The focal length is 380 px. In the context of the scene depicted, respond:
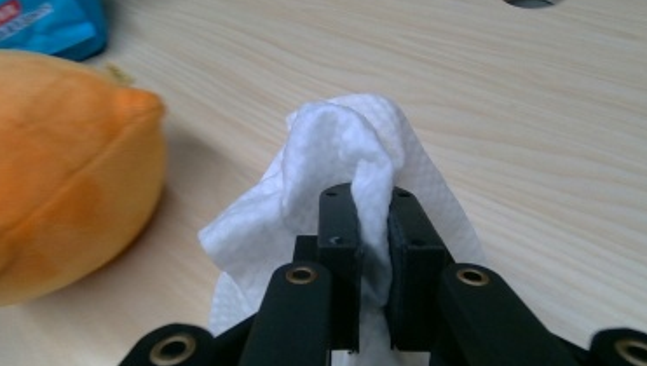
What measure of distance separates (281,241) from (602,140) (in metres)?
0.196

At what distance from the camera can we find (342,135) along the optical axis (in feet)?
0.306

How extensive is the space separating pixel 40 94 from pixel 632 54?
1.060 ft

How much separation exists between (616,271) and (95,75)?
0.251m

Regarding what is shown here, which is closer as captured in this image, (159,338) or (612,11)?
(159,338)

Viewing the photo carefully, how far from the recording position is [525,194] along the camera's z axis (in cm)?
19.1

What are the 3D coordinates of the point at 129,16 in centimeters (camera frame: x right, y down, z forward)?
(-19.4, -16.7, 38.0)

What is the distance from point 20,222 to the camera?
13.9cm

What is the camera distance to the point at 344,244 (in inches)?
2.82

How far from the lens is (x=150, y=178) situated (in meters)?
0.188

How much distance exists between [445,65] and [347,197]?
0.202 m

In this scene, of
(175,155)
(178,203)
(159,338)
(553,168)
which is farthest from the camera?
(175,155)

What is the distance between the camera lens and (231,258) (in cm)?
9.7

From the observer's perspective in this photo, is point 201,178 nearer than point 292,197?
No

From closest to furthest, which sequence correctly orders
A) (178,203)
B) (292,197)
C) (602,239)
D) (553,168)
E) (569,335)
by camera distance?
1. (292,197)
2. (569,335)
3. (602,239)
4. (553,168)
5. (178,203)

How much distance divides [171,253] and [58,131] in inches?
3.28

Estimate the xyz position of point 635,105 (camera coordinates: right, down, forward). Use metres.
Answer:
(0.177, -0.044, 0.212)

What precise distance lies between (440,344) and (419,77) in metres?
0.217

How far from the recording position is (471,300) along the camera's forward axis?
0.200ft

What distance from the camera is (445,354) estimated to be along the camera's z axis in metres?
0.066

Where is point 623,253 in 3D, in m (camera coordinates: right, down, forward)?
(0.133, 0.031, 0.166)

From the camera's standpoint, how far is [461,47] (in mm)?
267

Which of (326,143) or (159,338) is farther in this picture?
(326,143)
